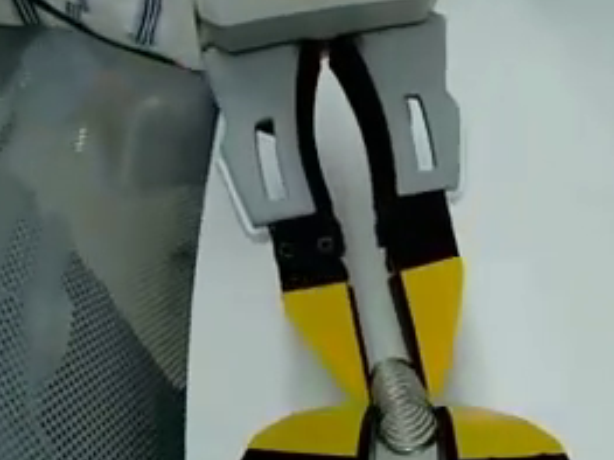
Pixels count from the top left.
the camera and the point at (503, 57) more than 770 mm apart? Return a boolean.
False

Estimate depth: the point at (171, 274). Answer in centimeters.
Depth: 30.6 cm.

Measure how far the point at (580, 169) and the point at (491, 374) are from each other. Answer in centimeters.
Around 13.6 cm.

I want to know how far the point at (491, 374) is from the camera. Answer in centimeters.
It's about 20.0 cm away.

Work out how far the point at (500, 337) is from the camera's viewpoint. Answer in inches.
8.3 in from the camera.

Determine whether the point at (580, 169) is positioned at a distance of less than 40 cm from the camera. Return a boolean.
True

